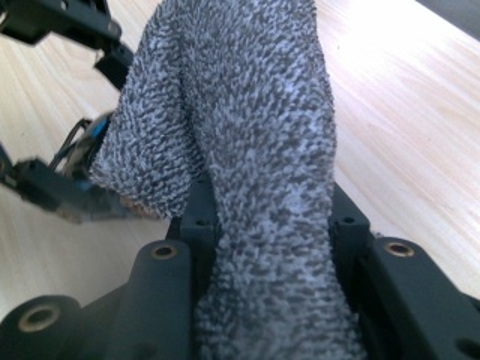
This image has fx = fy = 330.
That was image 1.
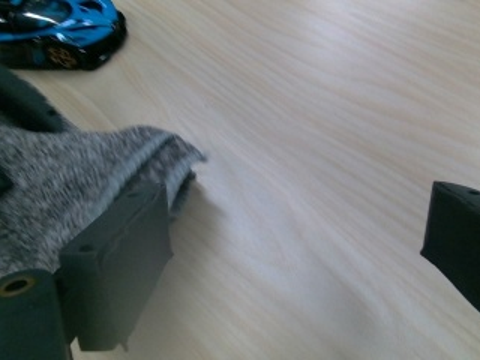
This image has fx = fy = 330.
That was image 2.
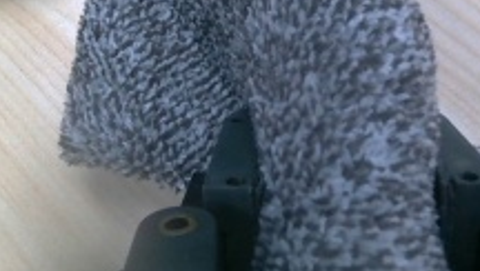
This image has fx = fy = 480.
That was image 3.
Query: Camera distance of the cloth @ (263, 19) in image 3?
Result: Approximately 8.3 centimeters
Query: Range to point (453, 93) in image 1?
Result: Approximately 30.1 centimeters
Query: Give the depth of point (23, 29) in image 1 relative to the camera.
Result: Approximately 14.4 centimeters
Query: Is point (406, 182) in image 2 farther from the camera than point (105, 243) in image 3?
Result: Yes
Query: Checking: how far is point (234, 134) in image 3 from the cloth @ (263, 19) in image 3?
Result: Approximately 2.1 centimeters
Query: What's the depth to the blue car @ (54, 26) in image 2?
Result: Approximately 23.7 centimeters
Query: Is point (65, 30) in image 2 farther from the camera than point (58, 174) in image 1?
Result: Yes
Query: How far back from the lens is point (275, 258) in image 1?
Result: Approximately 6.9 centimeters
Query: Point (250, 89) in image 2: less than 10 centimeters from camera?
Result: No
